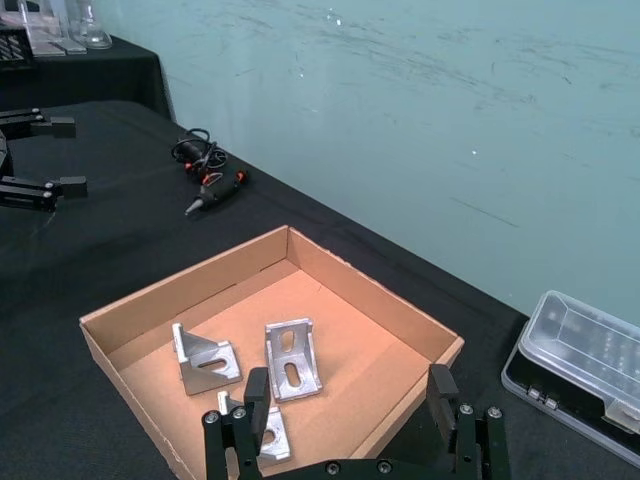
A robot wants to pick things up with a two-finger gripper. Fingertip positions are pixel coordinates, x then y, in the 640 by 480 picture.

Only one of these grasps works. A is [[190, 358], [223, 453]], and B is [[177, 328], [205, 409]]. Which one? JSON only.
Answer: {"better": "B", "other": "finger_hits_object"}

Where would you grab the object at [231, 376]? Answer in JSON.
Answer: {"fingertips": [[188, 322], [208, 411]]}

